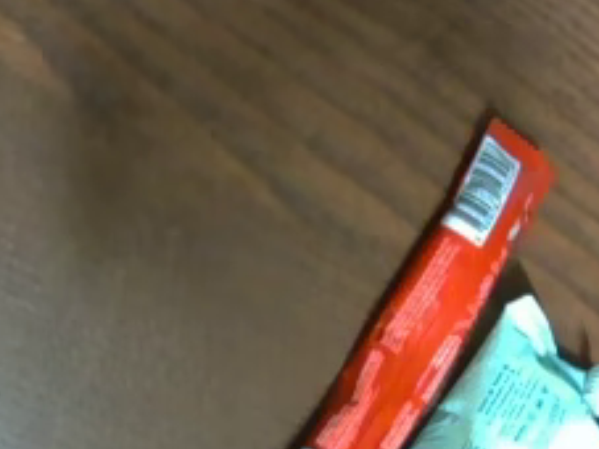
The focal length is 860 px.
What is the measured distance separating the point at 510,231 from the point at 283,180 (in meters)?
0.074

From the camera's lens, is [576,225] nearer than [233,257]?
No

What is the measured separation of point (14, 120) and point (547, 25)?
177mm

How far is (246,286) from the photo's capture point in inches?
10.50

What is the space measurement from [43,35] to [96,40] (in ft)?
0.051

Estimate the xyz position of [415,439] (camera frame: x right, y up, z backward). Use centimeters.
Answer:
(3.6, -6.8, -27.2)

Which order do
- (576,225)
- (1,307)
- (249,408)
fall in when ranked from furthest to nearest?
(576,225) → (249,408) → (1,307)

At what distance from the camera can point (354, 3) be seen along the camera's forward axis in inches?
11.02

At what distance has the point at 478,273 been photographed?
0.276 metres

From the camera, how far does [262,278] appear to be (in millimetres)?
268

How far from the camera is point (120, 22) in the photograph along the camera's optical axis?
0.258 meters

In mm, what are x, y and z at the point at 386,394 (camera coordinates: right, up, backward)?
(27, -53, -268)

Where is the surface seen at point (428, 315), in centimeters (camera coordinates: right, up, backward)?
(4.0, -2.9, -27.2)

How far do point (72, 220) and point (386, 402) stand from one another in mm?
111

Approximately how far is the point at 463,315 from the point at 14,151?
146mm

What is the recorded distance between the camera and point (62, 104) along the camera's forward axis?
0.829ft

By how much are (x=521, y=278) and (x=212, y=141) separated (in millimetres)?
113

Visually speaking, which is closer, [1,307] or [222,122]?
[1,307]

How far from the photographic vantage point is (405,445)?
10.70 inches

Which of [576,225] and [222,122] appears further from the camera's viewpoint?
[576,225]

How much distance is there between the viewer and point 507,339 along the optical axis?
272mm

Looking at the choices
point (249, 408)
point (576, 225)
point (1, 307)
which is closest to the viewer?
point (1, 307)

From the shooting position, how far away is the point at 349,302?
276 millimetres
